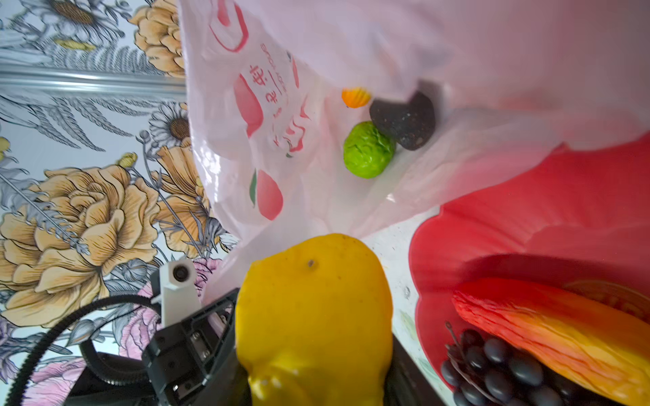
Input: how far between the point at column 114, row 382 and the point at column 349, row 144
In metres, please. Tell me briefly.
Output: 0.356 metres or so.
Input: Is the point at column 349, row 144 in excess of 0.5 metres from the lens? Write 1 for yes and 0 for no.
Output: 0
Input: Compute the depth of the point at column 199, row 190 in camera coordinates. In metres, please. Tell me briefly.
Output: Approximately 0.617 metres.
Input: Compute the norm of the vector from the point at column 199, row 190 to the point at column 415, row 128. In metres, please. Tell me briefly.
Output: ~0.575 metres
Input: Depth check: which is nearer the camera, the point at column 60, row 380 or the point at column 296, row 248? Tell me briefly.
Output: That's the point at column 296, row 248.
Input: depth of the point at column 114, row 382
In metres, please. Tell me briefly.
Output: The point at column 114, row 382 sits about 0.234 metres away.
